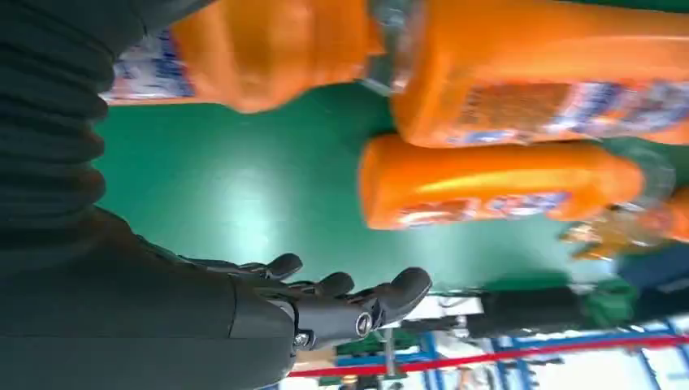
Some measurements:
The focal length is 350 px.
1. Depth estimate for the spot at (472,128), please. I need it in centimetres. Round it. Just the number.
20
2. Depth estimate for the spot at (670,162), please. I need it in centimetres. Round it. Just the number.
37
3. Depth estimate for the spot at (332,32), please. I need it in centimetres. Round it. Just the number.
16
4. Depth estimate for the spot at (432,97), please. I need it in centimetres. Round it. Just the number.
18
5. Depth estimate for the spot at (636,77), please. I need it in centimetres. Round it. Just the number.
19
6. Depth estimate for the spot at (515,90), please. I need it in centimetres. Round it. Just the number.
18
